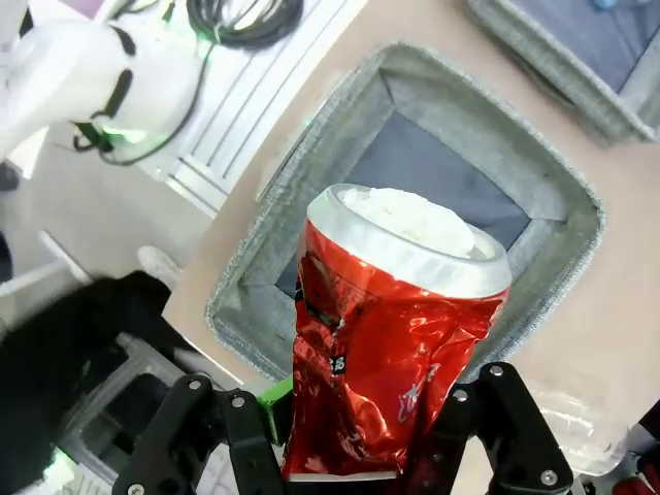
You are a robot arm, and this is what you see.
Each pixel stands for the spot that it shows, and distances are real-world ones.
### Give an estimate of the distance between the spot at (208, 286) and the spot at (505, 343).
About 29.8 centimeters.

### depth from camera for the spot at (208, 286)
About 38.8 centimeters.

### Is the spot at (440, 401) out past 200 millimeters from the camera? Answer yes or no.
No.

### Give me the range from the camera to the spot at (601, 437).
About 36.4 centimeters.

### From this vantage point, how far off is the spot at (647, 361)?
About 32.9 centimeters.

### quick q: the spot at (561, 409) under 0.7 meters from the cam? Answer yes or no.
Yes.

